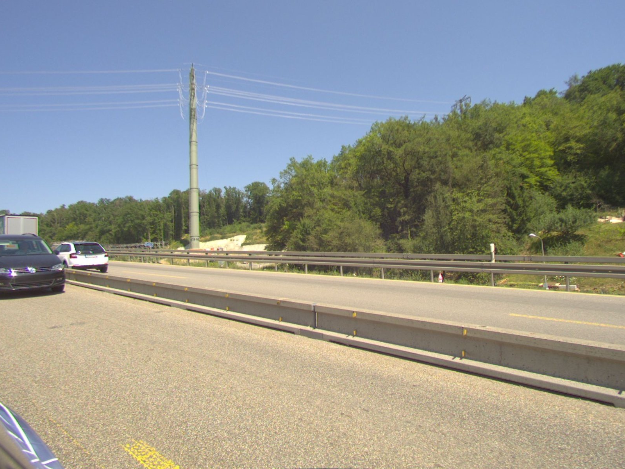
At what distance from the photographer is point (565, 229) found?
4675 cm

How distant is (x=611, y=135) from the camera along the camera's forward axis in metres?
55.3

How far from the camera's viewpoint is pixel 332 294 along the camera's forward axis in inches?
403

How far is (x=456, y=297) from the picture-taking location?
366 inches

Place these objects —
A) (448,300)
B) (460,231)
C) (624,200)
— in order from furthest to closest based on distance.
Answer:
(624,200)
(460,231)
(448,300)

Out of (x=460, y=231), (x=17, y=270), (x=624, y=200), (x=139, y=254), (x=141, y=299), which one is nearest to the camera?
(x=141, y=299)

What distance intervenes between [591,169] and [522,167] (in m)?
12.4

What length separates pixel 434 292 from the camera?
10181 millimetres

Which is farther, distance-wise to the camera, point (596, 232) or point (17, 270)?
point (596, 232)

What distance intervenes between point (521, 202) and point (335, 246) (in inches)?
988

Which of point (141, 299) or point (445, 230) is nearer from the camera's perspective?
point (141, 299)

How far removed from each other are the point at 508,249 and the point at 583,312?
1763 inches

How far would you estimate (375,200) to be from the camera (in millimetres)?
71856

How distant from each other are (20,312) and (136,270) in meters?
12.9

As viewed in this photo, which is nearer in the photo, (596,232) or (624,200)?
(596,232)

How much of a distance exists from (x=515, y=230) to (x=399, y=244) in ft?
54.0

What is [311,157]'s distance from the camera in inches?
3014

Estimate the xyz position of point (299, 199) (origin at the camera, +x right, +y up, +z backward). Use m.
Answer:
(-2.35, 6.30, -72.87)

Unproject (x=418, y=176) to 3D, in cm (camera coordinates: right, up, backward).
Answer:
(1595, 837, -5774)

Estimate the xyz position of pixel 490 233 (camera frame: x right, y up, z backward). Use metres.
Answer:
(20.91, 0.10, -44.88)

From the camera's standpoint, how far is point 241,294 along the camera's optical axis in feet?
35.1

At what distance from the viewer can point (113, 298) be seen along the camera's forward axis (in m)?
10.5

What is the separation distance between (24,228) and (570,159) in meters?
72.1
